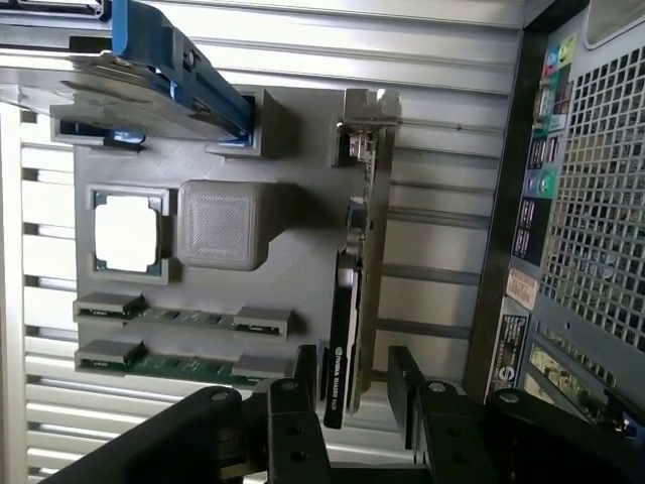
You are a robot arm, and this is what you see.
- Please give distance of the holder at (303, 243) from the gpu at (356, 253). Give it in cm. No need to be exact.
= 8
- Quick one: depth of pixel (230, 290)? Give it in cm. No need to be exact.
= 28
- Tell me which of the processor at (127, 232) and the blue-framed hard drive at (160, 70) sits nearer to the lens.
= blue-framed hard drive
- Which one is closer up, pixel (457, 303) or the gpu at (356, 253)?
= gpu at (356, 253)
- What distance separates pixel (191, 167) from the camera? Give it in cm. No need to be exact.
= 27
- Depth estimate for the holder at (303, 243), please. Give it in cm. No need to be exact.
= 27
